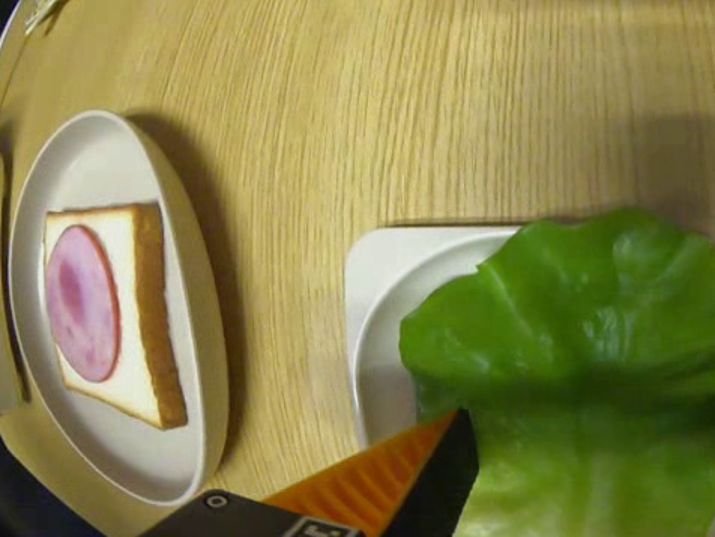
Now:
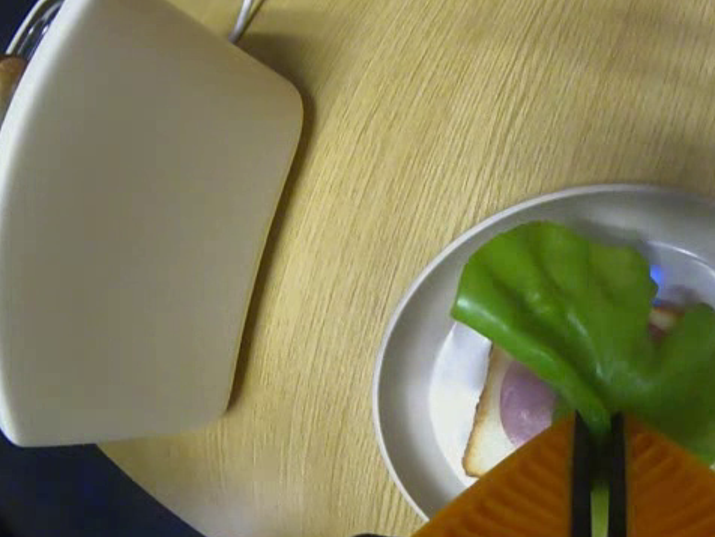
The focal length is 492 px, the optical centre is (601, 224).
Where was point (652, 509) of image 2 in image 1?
on the gripper
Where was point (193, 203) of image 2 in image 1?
out of view
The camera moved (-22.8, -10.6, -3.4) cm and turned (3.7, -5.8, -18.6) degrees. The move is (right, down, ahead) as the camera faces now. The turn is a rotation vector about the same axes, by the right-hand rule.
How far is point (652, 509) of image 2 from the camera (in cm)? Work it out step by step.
Match in image 1: it moves with the camera, so can't triangulate
Depth ≈ 9.0 cm
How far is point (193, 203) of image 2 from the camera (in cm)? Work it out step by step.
Match in image 1: out of view, so can't triangulate
Depth ≈ 15.0 cm
